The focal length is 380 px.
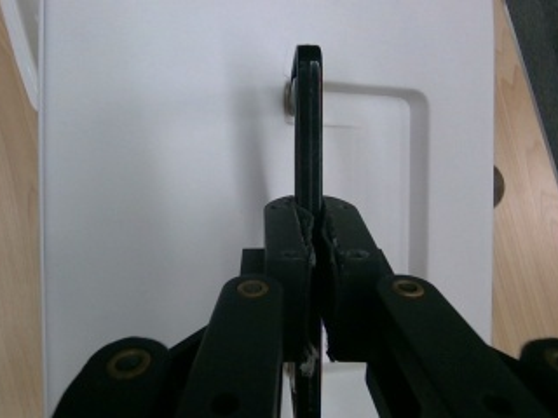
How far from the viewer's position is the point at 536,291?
1.223 feet

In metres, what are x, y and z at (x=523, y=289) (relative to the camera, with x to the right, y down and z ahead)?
(0.240, 0.079, 0.370)

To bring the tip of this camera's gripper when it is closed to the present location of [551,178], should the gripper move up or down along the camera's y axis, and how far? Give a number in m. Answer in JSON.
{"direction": "up", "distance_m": 0.038}

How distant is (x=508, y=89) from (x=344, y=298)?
0.401 metres

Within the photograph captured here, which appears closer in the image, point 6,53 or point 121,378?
point 121,378

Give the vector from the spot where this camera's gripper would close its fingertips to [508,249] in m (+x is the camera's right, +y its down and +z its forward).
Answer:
(0.216, 0.034, 0.257)

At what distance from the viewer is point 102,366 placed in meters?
0.056

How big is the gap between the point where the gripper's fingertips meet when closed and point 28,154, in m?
0.278

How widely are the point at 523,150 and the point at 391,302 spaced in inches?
15.50

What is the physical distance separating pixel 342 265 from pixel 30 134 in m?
0.309

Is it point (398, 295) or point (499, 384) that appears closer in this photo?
point (499, 384)

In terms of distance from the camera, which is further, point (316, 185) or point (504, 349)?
point (504, 349)

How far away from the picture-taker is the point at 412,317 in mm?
64

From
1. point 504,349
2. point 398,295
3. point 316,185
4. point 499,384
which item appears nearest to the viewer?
point 499,384

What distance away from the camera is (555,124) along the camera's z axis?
1169 mm

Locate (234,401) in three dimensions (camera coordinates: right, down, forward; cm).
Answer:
(-0.6, 2.5, 4.9)

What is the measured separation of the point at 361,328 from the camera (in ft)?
0.260

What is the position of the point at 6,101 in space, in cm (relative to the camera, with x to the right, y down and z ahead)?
(-21.4, -8.4, 29.3)

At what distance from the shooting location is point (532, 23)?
117.7cm

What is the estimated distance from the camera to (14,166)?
29.1 centimetres

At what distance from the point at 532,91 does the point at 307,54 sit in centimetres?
136.6

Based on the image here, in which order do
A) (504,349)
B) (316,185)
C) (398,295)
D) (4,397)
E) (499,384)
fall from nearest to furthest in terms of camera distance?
(499,384)
(398,295)
(316,185)
(4,397)
(504,349)

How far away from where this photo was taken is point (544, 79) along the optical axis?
3.849 ft

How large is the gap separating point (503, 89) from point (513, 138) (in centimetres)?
5.1

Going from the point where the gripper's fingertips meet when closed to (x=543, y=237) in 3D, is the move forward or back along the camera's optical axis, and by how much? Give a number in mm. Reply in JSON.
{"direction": "forward", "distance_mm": 266}

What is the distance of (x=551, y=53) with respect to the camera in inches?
46.65
